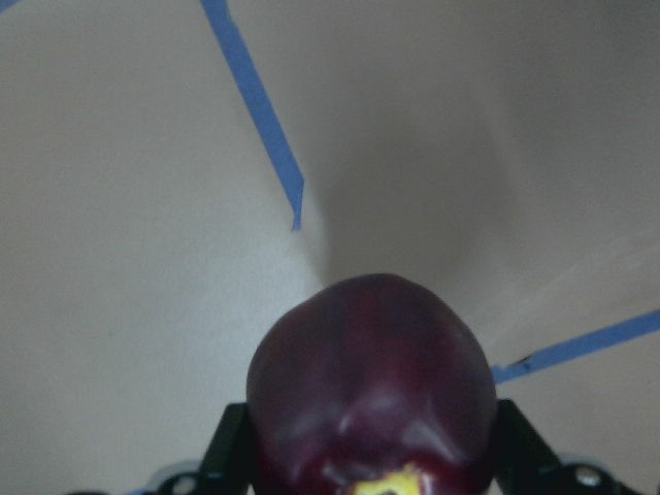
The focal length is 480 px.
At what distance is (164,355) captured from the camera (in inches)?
9.28

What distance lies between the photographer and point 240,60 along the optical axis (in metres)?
0.194

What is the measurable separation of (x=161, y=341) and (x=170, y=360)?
11 millimetres

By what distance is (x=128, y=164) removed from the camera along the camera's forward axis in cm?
21.0

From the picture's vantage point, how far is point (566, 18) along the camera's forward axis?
0.590 feet

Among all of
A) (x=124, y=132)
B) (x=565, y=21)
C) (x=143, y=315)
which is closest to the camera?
(x=565, y=21)

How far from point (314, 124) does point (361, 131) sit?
0.78 inches

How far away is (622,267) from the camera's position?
0.671 feet

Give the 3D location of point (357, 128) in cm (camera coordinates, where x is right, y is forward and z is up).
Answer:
(1.0, 19.8, 4.9)

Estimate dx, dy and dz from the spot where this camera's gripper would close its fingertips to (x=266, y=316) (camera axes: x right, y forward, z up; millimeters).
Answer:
(-43, 65, 25)

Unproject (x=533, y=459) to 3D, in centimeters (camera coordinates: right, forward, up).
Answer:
(4.9, 11.5, -5.1)

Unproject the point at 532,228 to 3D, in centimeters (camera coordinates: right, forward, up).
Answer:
(8.5, 20.3, 0.8)

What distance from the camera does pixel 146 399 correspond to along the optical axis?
0.244 meters

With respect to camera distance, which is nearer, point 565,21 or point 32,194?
point 565,21

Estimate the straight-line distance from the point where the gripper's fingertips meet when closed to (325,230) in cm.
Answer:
8.4

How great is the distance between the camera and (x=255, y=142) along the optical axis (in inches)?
7.99

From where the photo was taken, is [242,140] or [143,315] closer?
[242,140]

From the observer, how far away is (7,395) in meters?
0.252

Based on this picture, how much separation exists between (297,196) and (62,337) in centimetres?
14.0

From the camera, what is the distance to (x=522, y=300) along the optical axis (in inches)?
8.36

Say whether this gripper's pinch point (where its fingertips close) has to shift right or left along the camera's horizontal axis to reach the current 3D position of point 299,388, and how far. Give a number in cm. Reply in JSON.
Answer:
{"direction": "left", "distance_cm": 2.0}

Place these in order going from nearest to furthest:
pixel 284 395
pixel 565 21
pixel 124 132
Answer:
1. pixel 284 395
2. pixel 565 21
3. pixel 124 132

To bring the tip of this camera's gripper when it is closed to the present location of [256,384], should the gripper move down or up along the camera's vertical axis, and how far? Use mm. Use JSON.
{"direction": "up", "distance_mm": 20}

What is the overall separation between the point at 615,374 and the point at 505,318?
5.8cm

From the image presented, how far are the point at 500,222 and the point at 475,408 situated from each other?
0.103m

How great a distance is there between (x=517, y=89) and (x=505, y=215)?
51mm
